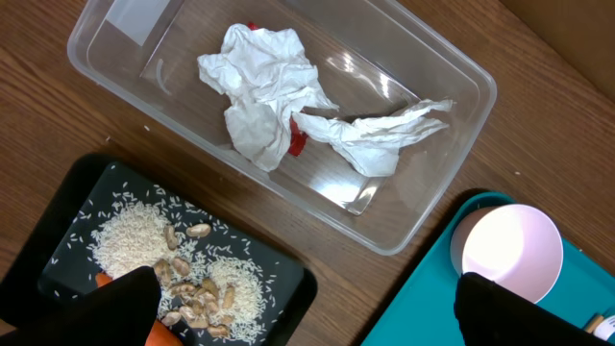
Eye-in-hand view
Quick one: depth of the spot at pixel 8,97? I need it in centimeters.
31.7cm
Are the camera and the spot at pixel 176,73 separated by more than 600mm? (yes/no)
No
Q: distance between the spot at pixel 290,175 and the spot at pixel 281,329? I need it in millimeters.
178mm
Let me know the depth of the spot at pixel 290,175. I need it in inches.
14.0in
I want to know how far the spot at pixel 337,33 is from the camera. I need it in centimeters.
34.7cm
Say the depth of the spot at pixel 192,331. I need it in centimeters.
34.9cm
